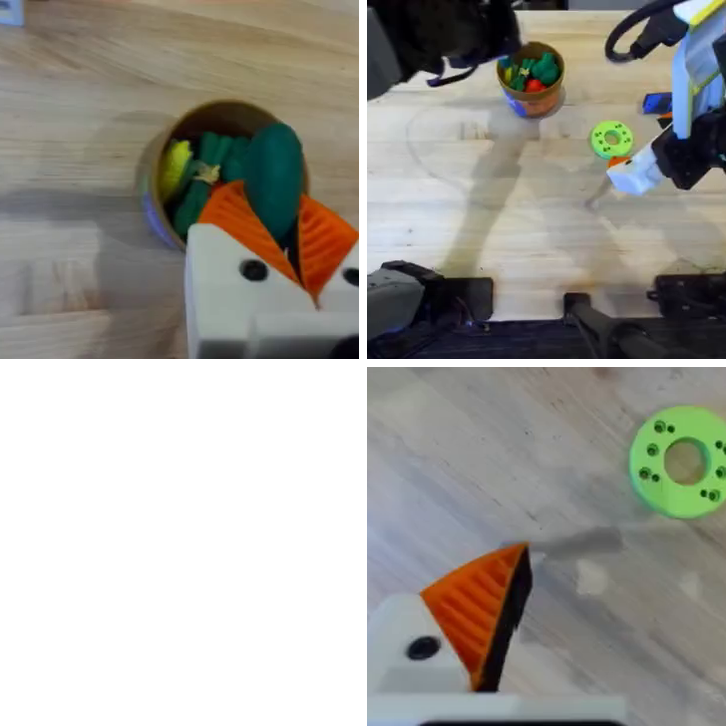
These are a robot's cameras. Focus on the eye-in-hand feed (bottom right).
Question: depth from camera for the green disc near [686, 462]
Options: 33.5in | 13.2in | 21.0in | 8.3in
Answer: 13.2in

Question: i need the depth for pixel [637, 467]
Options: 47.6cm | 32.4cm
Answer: 32.4cm

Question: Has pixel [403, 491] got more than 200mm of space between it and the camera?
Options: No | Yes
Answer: Yes

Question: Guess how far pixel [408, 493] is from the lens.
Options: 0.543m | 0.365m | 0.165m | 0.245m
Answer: 0.365m

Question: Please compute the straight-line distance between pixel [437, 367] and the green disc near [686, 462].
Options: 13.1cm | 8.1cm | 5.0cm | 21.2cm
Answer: 21.2cm

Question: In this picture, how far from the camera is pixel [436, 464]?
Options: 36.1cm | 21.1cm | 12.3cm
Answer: 36.1cm

